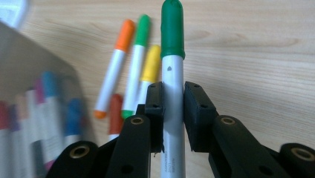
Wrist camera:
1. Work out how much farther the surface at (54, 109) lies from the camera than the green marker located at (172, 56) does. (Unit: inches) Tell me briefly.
About 3.4 inches further away.
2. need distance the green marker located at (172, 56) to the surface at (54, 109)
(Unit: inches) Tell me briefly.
Approximately 6.4 inches.
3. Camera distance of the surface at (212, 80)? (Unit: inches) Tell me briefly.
6.7 inches, roughly.
